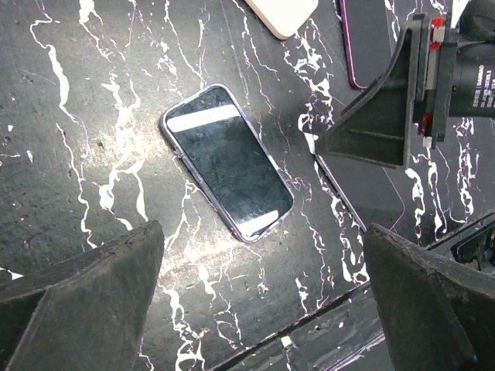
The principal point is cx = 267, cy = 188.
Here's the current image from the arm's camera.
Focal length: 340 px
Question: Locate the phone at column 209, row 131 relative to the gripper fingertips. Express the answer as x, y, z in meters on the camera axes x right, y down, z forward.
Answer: (-0.052, -0.071, 0.163)

